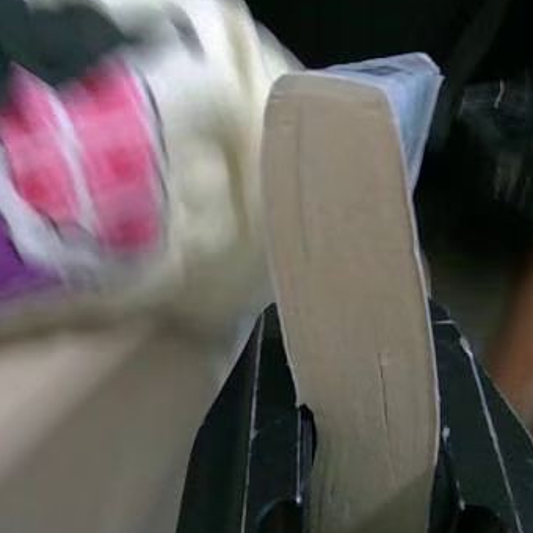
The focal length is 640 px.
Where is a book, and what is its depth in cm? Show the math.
Location: (347, 129)
Edges: (283, 328), (430, 329)
Span in the image = √((430 - 283)² + (329 - 328)²) = 147 px
Real span ≈ 1.6 cm
Distance = focal length · real span / span in the image = 640 · 1.6 / 147 = 7.0 cm
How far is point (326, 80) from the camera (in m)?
0.068
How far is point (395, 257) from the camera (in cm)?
6.7
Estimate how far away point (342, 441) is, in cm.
6.8
